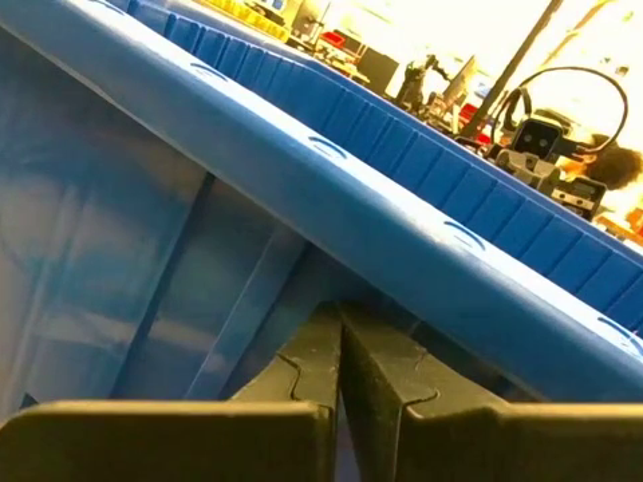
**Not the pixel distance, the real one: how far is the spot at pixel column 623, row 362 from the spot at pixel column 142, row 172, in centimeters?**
12.5

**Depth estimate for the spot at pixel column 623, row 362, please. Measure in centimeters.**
8.8

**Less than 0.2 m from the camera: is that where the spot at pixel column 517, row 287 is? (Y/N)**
Y.

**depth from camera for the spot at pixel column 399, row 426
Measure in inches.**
2.4

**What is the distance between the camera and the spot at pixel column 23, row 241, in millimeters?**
147

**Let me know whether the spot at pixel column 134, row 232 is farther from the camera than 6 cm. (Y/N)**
Y.

